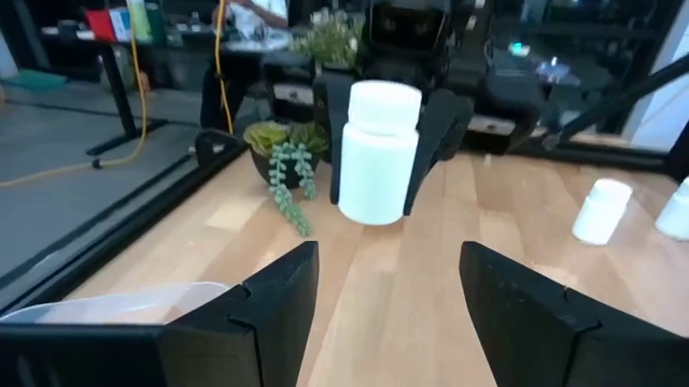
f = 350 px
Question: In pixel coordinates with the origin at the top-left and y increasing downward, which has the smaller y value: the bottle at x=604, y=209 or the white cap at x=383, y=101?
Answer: the white cap

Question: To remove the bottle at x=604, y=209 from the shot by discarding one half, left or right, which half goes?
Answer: right

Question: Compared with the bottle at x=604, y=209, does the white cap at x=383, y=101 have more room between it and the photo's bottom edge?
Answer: yes

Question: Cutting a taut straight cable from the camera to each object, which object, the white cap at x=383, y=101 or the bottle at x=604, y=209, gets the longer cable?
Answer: the bottle

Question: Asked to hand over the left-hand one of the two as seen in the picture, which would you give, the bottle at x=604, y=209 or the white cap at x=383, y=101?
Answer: the white cap

